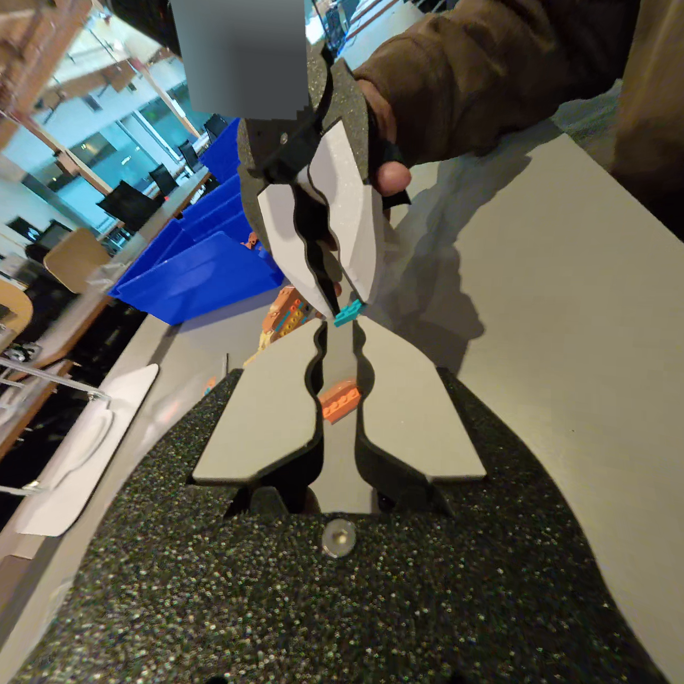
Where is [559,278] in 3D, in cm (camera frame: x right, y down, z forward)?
(14.7, -4.3, 19.4)

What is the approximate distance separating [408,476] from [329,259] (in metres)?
0.165

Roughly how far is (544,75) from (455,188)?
104mm

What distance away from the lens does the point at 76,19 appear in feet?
14.097

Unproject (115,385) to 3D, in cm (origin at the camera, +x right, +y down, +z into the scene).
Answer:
(-38.1, 7.4, 48.3)

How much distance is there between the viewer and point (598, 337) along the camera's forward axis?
0.531ft

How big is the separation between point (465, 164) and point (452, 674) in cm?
40.7

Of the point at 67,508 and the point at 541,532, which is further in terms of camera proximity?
the point at 67,508

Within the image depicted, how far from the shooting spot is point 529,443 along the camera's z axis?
0.491 ft

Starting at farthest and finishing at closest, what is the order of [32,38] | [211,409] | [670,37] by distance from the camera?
1. [32,38]
2. [670,37]
3. [211,409]

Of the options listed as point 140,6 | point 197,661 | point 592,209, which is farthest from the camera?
point 592,209

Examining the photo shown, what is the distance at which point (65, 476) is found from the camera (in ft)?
1.262

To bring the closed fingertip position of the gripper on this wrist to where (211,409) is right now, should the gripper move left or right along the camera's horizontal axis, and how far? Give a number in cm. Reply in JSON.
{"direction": "left", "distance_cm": 3.5}

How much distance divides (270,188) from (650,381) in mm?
225

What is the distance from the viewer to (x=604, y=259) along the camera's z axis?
186 millimetres

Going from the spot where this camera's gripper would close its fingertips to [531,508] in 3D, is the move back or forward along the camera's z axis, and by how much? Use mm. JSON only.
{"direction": "back", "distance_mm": 87}

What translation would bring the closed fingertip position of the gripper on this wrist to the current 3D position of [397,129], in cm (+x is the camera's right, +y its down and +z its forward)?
(4.4, -15.8, 8.2)

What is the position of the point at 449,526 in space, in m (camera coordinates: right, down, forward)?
(0.019, 0.033, 0.051)

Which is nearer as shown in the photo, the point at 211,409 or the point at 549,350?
the point at 211,409

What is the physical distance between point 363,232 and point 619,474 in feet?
0.520

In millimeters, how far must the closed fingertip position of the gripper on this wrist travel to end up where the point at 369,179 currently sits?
71

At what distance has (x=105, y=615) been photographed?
0.041m

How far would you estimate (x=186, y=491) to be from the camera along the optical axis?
2.39 inches

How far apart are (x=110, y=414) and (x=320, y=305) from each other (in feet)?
1.421

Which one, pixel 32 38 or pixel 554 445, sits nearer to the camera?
pixel 554 445

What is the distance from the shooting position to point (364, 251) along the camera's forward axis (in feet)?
0.462

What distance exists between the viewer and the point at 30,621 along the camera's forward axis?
264 mm
